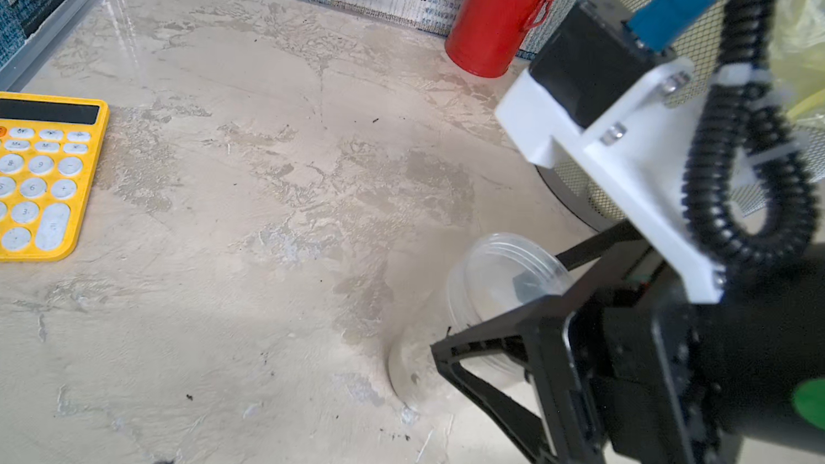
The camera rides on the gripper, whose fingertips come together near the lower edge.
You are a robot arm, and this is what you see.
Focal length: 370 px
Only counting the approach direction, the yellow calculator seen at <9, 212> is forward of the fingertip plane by 7in.
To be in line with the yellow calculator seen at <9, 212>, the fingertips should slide 9in left.
